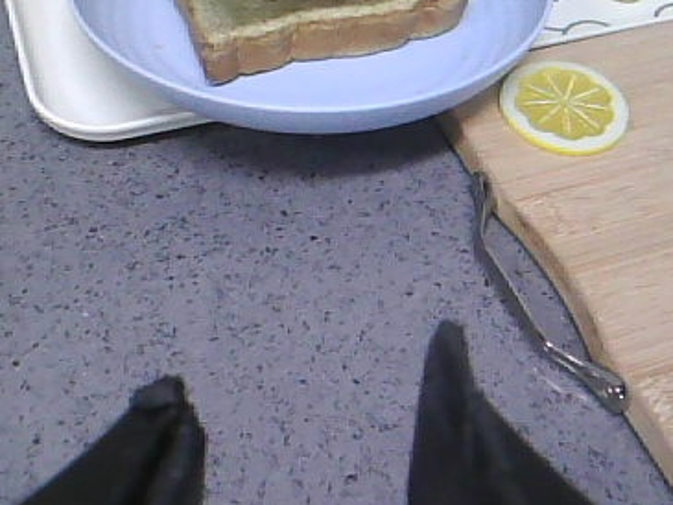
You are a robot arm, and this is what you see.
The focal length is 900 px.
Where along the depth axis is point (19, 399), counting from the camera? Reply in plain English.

In this image, the depth of point (19, 399) is roughly 322 millimetres.

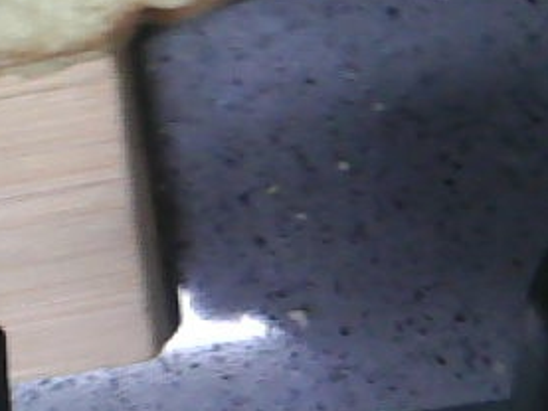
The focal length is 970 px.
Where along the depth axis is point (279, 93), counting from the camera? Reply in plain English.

In this image, the depth of point (279, 93) is roughly 231 millimetres.

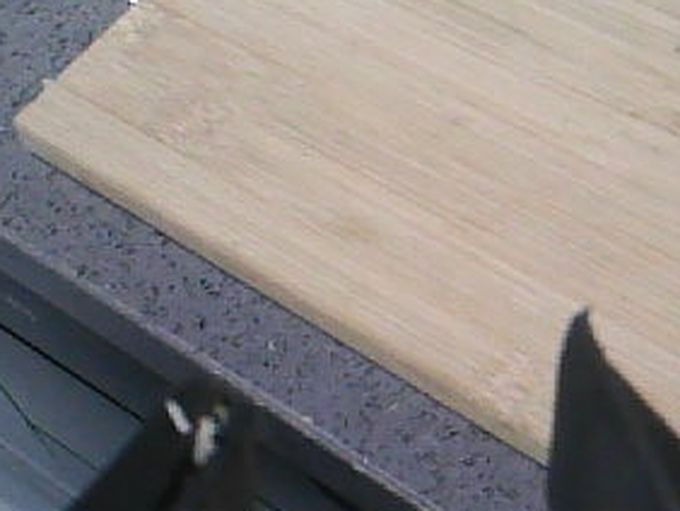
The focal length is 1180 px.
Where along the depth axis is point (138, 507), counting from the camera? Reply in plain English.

In this image, the depth of point (138, 507) is roughly 90 millimetres.

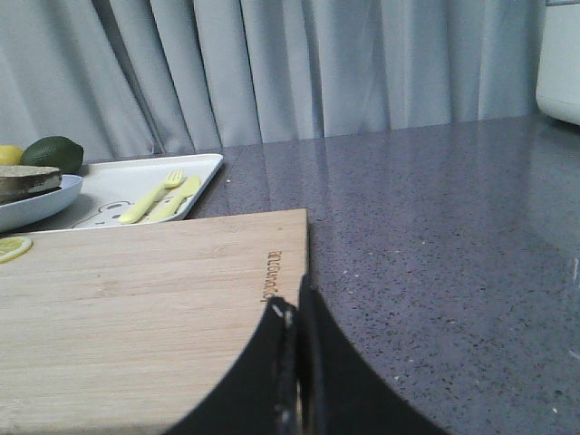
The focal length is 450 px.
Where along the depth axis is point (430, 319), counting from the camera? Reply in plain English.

In this image, the depth of point (430, 319) is roughly 272 millimetres.

